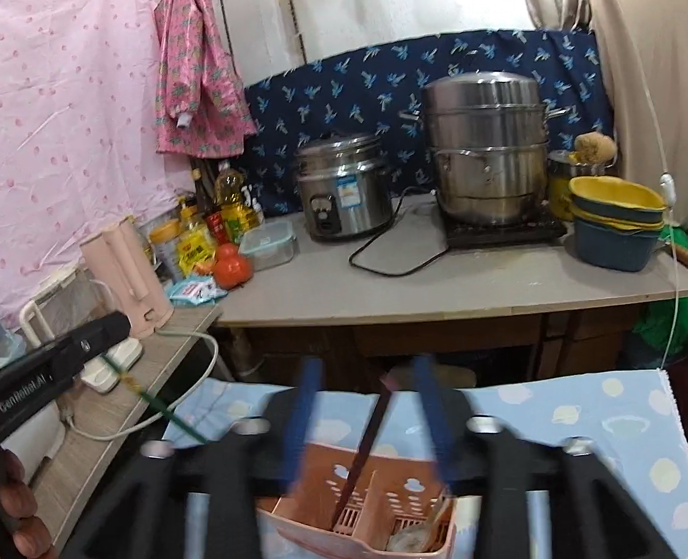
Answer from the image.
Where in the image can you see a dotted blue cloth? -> (598, 436)
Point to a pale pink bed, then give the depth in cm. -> No pale pink bed visible
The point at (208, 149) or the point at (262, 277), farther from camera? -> The point at (208, 149)
